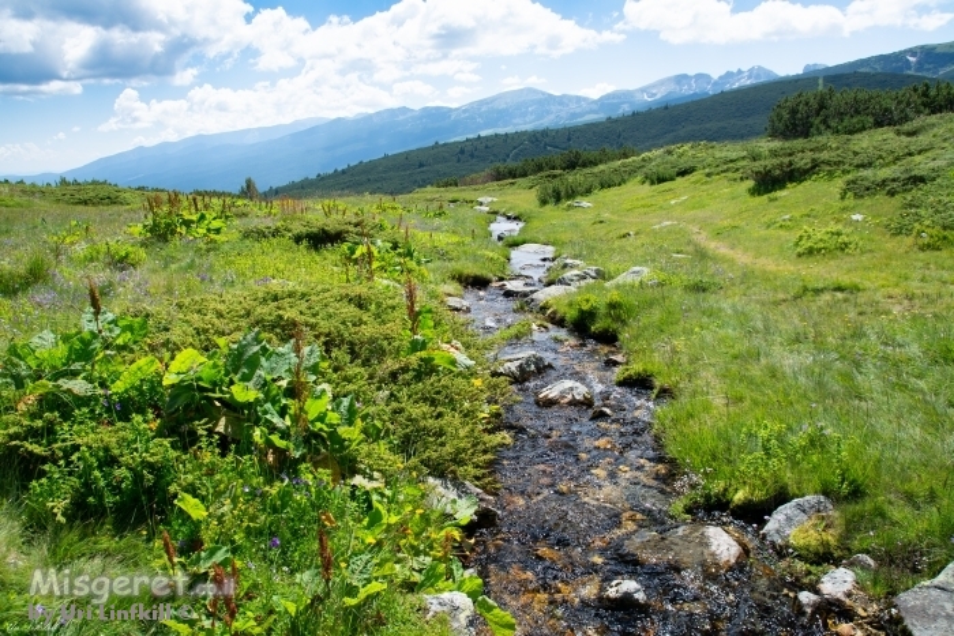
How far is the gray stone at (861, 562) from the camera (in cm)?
502.0
